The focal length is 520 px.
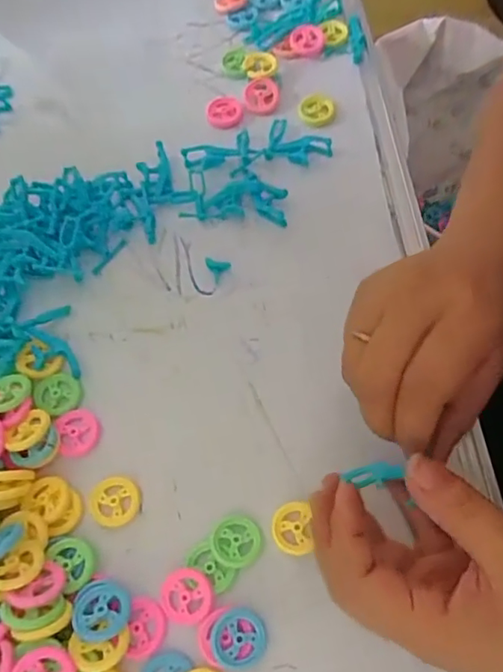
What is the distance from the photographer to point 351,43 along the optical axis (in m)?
0.478

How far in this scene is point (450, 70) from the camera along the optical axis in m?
0.712

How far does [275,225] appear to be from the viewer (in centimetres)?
40.2

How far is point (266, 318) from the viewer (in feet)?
1.212

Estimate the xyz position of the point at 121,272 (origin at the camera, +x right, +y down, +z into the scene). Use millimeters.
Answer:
(-91, -43, 394)

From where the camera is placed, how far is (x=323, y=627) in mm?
360

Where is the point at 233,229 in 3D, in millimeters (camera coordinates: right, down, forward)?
(-10, -77, 404)

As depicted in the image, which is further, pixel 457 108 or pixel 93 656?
pixel 457 108

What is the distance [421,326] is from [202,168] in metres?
0.256

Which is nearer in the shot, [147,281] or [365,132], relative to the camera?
[147,281]

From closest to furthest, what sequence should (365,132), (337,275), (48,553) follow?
(48,553) → (337,275) → (365,132)

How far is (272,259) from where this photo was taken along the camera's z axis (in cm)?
38.9

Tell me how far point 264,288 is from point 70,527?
0.655 feet

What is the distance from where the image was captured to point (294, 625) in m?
0.366

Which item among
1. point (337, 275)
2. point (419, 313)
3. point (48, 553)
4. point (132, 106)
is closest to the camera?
point (419, 313)

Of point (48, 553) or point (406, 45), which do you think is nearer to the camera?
point (48, 553)

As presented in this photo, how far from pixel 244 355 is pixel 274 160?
16.5cm

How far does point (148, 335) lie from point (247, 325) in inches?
2.69

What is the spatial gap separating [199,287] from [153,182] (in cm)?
9.8

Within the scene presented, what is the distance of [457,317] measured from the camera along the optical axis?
222 mm

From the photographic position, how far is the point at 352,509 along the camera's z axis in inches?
8.93

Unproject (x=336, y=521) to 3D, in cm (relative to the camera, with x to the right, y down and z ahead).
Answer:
(4.0, 8.6, 22.8)

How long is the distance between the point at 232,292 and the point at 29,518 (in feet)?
0.634
